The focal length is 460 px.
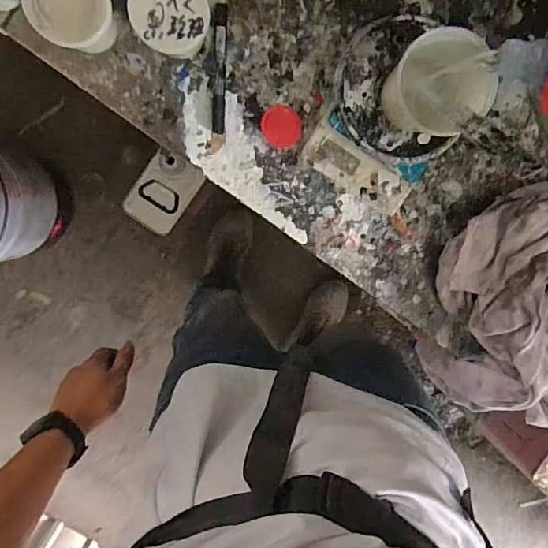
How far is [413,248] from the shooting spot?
0.56 m

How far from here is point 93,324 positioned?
1282mm

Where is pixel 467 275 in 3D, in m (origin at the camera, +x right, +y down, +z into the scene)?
(0.229, 0.001, 0.523)

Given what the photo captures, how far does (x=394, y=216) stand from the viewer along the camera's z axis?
54.9cm

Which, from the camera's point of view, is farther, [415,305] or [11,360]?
[11,360]

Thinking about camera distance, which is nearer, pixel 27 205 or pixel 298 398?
pixel 298 398

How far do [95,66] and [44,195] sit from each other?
0.66 metres

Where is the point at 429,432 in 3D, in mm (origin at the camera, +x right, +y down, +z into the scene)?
(165, 167, 479)

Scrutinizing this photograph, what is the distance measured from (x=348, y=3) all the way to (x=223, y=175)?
0.785 feet

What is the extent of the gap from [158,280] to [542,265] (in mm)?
950

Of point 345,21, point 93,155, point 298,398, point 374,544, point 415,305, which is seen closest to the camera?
point 374,544

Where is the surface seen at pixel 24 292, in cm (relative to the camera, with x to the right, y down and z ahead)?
(-65.5, 4.7, 127.0)

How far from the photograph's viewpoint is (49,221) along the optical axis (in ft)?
3.62

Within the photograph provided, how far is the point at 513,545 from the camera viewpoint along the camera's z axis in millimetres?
1416

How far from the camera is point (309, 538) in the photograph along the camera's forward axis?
277 mm

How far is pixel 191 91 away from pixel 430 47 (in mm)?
260

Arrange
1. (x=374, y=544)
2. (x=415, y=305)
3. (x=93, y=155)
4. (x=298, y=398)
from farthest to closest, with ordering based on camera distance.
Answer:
(x=93, y=155) > (x=415, y=305) > (x=298, y=398) > (x=374, y=544)

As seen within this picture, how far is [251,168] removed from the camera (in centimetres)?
52.9

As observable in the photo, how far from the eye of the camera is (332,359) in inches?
49.64

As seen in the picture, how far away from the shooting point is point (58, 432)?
49.1cm

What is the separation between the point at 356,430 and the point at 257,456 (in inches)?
3.80

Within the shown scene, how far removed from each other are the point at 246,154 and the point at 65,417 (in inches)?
13.53

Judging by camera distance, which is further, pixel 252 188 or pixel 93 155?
pixel 93 155
